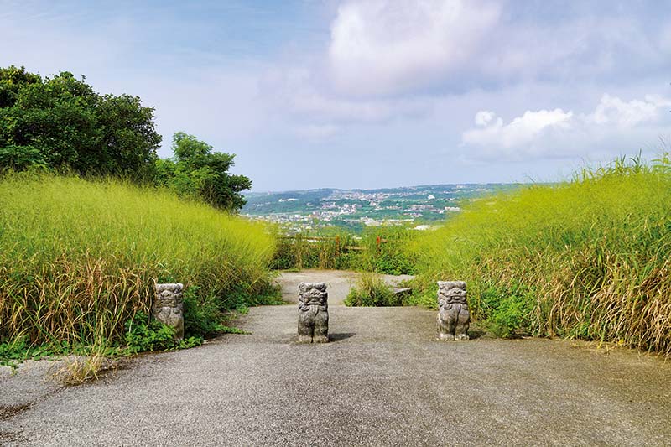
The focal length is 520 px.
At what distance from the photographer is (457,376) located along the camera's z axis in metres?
4.12

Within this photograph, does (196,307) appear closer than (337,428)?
No

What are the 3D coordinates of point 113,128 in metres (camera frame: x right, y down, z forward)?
(-6.08, -2.60, 14.24)

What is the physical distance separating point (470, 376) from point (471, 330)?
5.55 feet

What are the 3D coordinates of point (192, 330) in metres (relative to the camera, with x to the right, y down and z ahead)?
(-1.52, 1.13, 5.50)

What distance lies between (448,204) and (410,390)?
224 inches

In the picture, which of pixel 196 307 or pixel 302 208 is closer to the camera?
pixel 196 307

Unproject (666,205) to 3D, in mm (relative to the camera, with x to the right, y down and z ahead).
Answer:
(3242, -173, 5090)

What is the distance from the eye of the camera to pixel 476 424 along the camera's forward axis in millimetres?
3229

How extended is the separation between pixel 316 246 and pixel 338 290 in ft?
13.4

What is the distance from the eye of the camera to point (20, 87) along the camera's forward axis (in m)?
12.2

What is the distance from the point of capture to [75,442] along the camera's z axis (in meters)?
3.06

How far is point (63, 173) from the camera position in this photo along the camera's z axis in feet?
35.7

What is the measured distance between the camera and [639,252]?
493 centimetres

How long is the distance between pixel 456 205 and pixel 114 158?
9.39m

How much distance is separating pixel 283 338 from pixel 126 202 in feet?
10.4

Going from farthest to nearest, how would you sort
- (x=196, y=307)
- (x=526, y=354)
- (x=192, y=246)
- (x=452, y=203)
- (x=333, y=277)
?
(x=333, y=277) → (x=452, y=203) → (x=192, y=246) → (x=196, y=307) → (x=526, y=354)

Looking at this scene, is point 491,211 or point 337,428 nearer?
point 337,428

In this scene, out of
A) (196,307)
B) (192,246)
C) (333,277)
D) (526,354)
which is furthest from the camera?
(333,277)

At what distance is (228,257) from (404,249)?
5.75 metres

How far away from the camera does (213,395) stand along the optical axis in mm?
3697

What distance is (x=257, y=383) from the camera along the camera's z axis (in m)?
3.93

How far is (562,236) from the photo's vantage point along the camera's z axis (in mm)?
5758
